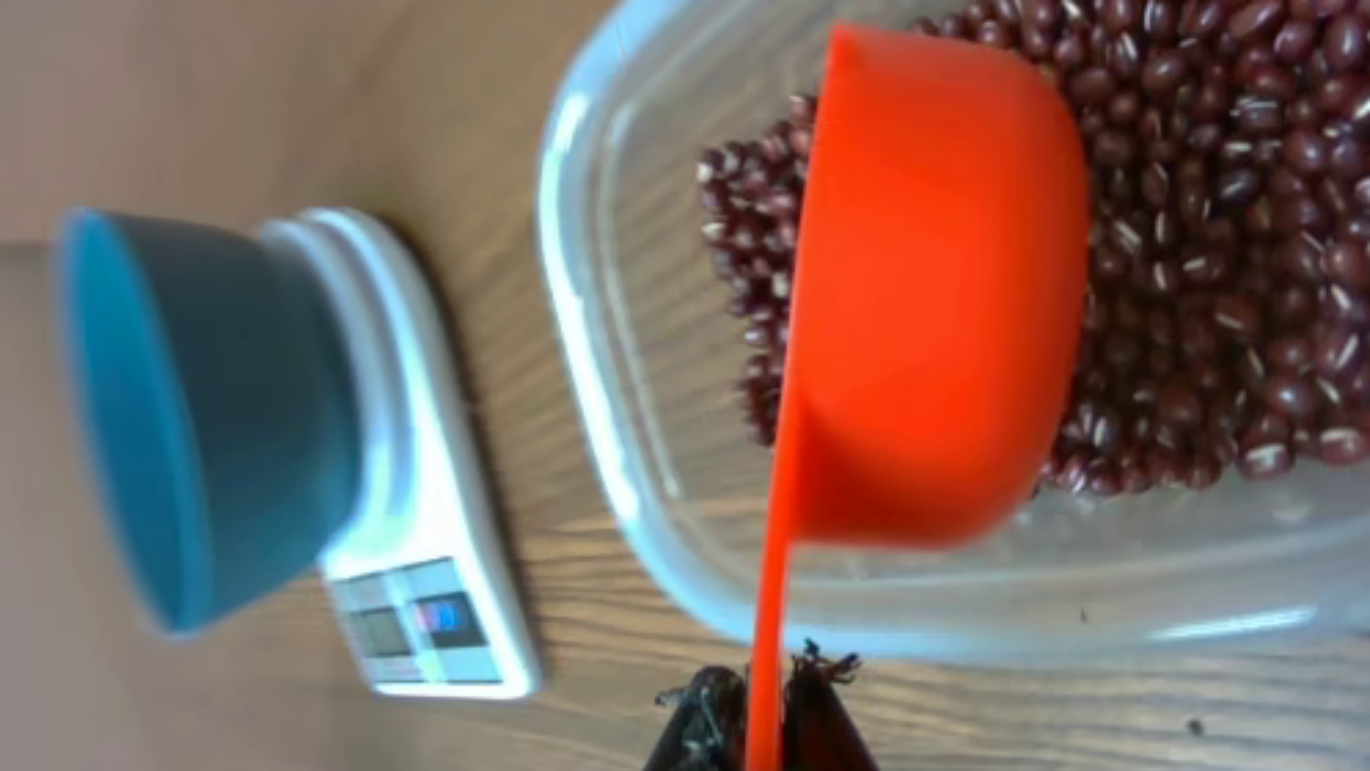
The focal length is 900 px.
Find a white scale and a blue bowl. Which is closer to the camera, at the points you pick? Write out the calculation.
White scale: pixel (414, 563), depth ≈ 37.4 cm
Blue bowl: pixel (204, 342), depth ≈ 29.3 cm
Comparison: 29.3 < 37.4
Closer: blue bowl
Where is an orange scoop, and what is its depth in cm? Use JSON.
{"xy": [944, 205], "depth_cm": 9.8}
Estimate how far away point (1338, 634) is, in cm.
16.1
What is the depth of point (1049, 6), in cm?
15.0
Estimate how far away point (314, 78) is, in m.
0.42
